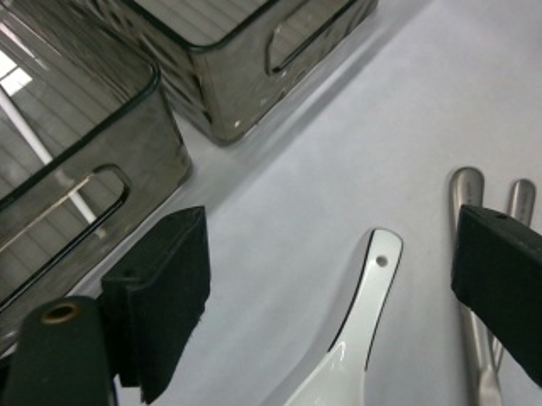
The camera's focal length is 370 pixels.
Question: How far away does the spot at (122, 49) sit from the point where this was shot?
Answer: 5.6 inches

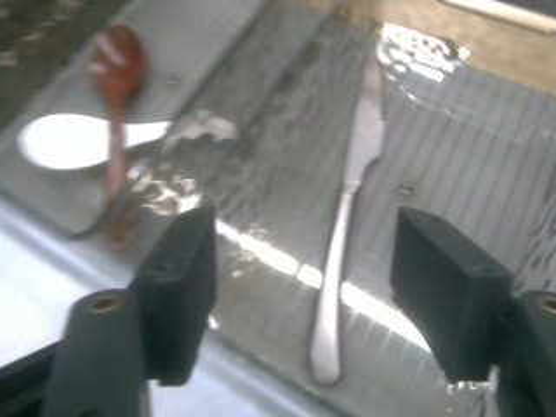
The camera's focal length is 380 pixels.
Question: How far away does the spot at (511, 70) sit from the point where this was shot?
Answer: 10.4 inches

